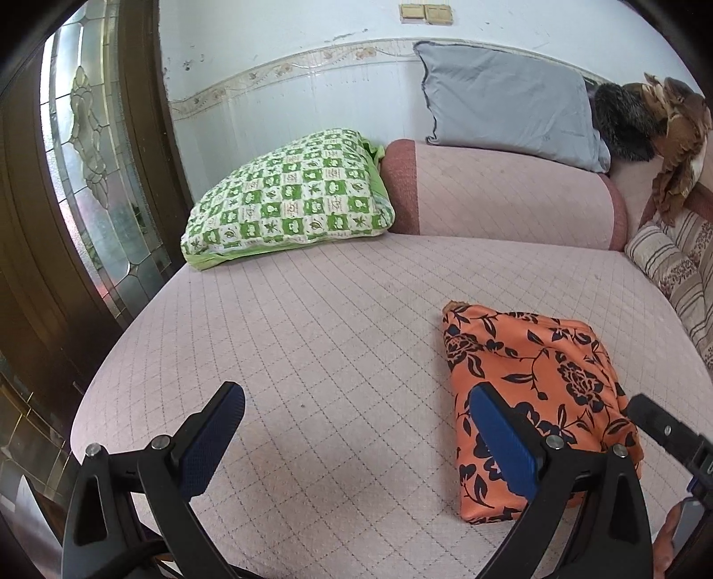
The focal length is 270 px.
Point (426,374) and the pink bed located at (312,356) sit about 15.7cm from each other.
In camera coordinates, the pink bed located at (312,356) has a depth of 37.7cm.
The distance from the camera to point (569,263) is 50.5cm.
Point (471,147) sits 65.5cm from the camera.
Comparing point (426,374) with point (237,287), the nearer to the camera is point (426,374).
